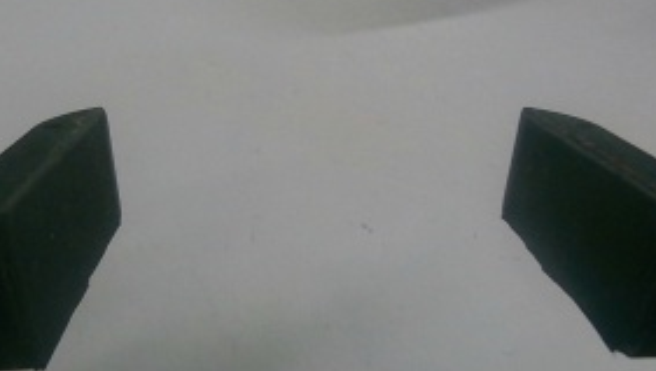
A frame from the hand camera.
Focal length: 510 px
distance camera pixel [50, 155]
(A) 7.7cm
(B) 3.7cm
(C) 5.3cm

(A) 7.7cm

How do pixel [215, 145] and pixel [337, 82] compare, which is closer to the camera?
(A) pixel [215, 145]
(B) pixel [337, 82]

(A) pixel [215, 145]

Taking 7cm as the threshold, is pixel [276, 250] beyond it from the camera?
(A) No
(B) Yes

(B) Yes

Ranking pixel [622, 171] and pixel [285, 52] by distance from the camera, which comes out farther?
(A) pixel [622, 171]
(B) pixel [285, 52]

(B) pixel [285, 52]

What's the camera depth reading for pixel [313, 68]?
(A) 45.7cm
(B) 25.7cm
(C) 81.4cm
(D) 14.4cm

(B) 25.7cm

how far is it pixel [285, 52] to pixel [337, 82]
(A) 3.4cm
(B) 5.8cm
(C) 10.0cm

(A) 3.4cm

